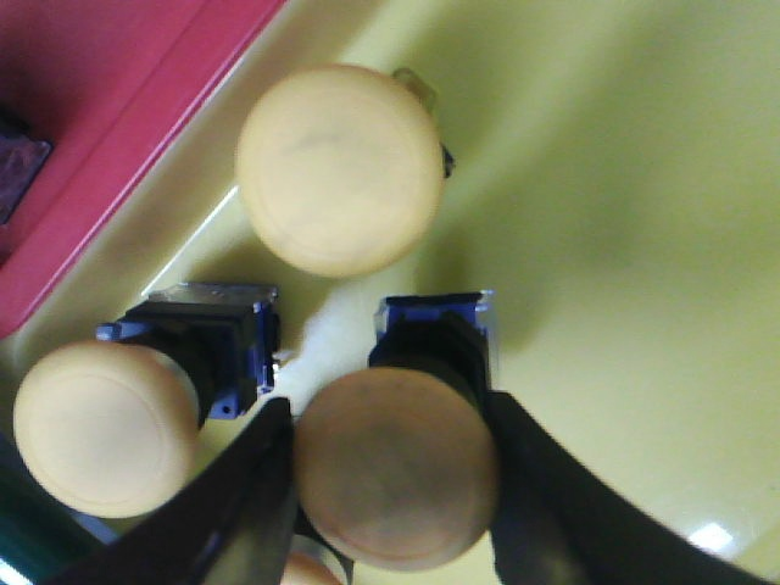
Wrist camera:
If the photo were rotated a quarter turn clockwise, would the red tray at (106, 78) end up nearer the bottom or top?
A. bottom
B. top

B. top

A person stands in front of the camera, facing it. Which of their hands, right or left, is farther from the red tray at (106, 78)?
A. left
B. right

A. left

